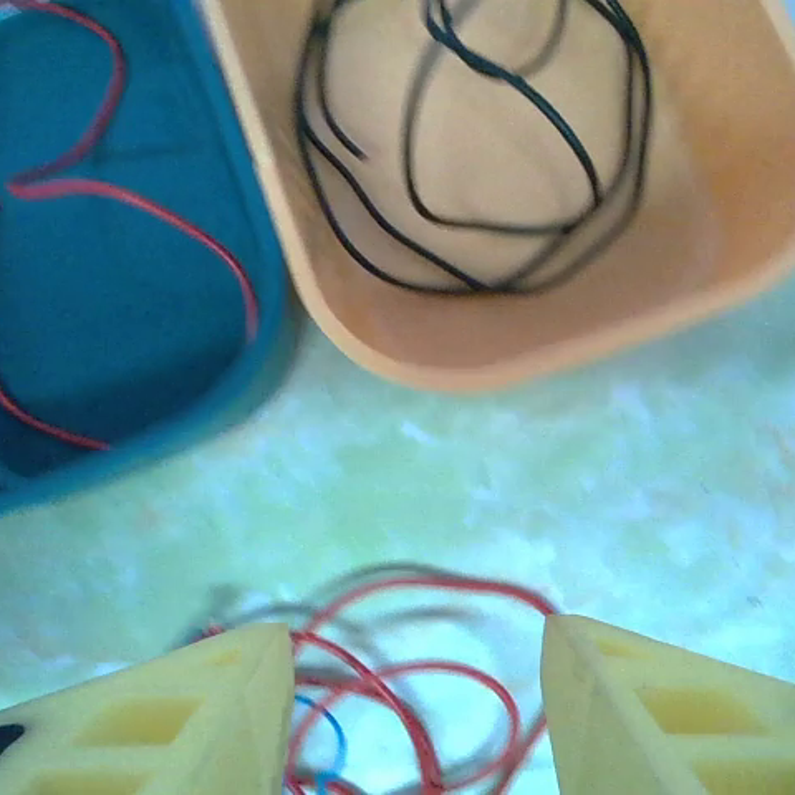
1. Where is the orange bin at pixel (744, 156) relative to my fingertips, in my own frame, in millimeters? Reply in plain English.
Move 114 mm to the right, 56 mm up and 164 mm forward.
2. After going 300 mm forward, am I still short of the teal bin at pixel (111, 318)?
No
3. Please check if the fingers are aligned to the teal bin at pixel (111, 318) within 50 mm.
No
